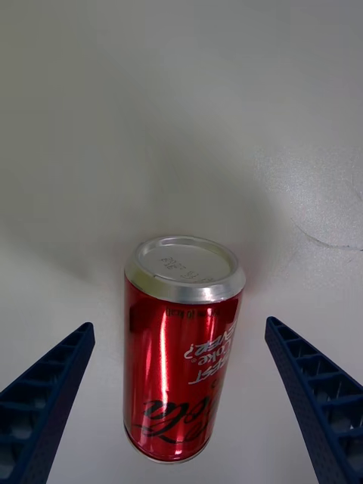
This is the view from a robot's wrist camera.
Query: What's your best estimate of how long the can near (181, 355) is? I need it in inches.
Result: 4.4 inches
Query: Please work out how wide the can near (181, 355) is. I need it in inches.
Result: 1.8 inches
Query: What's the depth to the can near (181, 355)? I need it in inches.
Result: 4.5 inches
